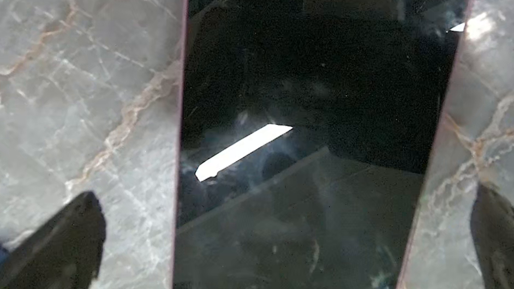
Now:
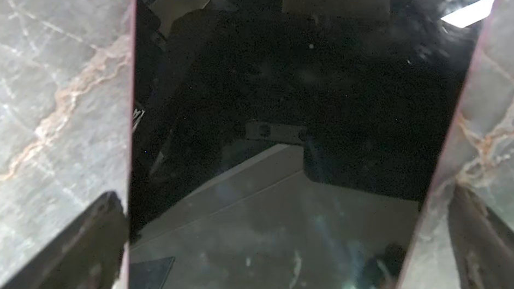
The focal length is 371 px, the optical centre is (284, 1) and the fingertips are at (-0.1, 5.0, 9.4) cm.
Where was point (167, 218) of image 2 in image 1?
[207, 211]
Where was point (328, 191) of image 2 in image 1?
[344, 185]
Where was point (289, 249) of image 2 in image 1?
[309, 237]
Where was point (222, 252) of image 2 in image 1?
[253, 240]
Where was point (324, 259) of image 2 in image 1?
[340, 246]
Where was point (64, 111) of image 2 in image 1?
[128, 124]
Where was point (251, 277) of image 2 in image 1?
[278, 263]
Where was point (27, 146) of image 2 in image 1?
[97, 154]
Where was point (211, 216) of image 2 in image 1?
[243, 208]
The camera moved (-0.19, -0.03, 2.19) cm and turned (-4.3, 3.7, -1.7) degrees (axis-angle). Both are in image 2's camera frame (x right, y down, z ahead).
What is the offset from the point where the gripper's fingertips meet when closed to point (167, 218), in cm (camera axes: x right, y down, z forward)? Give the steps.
Same point in image 1: (207, 211)
Lens distortion: small
Corrected for the turn = (207, 211) rotated by (4.3, -3.7, 1.7) degrees = (179, 176)
Shift in y = 176 - 218 = -42 px
Pixels from centre = 176 - 1 = 175 px
Depth = (focal length * move down - pixels from centre * move ahead) / shift = (371 * (-0.03) - 175 * 2.19) / (-42) = (-11.13 - 383.25) / (-42) = -394.38 / (-42) = 9.4 cm
Right of the camera ~ -3.0 cm
Down from the camera ~ 5.1 cm
From the fingertips = (right, down, depth) - fingertips = (-3.0, 5.1, 9.4) - (-0.1, 5.0, 9.4) = (-2.9, 0.1, 0.0) cm
Between the fingers? maybe
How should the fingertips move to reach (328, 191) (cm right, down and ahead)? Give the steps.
Same point in image 1: (344, 185)
Lens distortion: small
Corrected for the turn = (344, 185) rotated by (4.3, -3.7, 1.7) degrees = (313, 152)
Shift in y = 152 - 191 = -39 px
Pixels from centre = 152 - 1 = 151 px
Depth = (focal length * move down - pixels from centre * move ahead) / shift = (371 * (-0.03) - 151 * 2.19) / (-39) = (-11.13 - 330.69) / (-39) = -341.82 / (-39) = 8.8 cm
Right of the camera ~ 1.0 cm
Down from the camera ~ 4.2 cm
From the fingertips = (right, down, depth) - fingertips = (1.0, 4.2, 8.8) - (-0.1, 5.0, 9.4) = (1.1, -0.8, -0.6) cm
Between the fingers? maybe
